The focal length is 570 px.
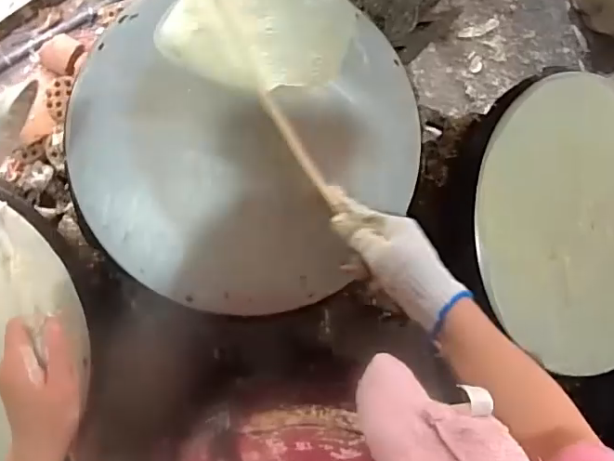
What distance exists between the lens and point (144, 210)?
58.8 centimetres

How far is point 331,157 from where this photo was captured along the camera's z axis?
0.62 meters

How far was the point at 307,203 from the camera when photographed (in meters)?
0.65

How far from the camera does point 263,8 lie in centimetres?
61.1

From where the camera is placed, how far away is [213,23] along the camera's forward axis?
579mm

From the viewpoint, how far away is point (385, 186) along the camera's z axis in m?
0.62

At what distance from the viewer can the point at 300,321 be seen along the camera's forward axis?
1.37 meters

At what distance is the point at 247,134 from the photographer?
0.61 metres
